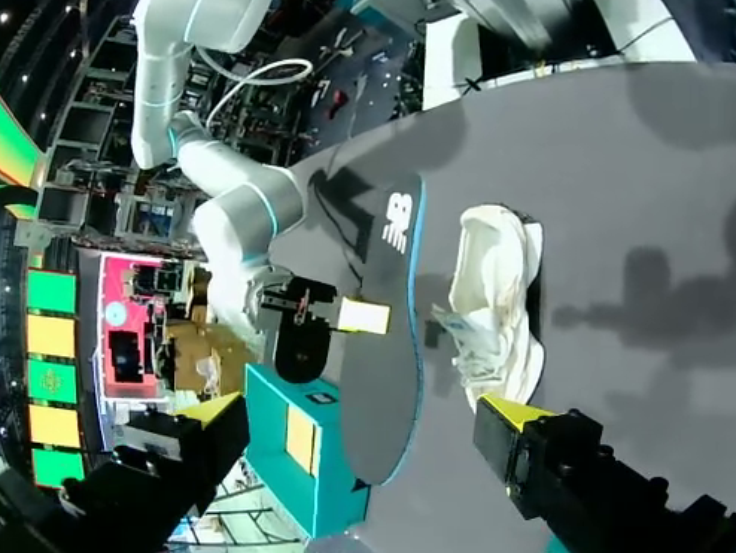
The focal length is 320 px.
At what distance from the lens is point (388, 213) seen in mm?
276

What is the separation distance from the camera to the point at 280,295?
28.7 cm

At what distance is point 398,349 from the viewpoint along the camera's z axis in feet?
0.74

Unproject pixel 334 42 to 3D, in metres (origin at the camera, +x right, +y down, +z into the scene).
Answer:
(-0.350, -2.367, 2.538)

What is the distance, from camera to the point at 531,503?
60 millimetres

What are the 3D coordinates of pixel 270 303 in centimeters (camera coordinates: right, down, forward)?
(-9.0, 2.4, 28.0)

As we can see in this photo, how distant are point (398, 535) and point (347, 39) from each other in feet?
10.94

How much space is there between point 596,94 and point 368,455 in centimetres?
53.5

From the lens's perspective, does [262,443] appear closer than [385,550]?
No

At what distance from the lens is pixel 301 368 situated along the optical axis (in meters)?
0.32

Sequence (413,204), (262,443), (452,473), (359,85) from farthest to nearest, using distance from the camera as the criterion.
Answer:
(359,85) → (262,443) → (452,473) → (413,204)

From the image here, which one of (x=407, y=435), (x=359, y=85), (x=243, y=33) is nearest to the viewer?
(x=407, y=435)

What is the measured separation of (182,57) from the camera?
34.2 cm

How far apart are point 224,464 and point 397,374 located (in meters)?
0.16

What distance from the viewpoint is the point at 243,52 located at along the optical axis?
2109mm

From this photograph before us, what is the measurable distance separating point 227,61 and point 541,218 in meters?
2.84

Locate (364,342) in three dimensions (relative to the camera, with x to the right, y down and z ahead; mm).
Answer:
(-3, 55, 260)

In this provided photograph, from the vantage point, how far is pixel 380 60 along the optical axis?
6.346ft

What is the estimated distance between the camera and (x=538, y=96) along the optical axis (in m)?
0.39

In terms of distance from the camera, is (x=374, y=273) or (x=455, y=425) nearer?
(x=374, y=273)

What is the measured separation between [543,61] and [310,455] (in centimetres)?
120.4

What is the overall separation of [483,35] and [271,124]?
7.374ft
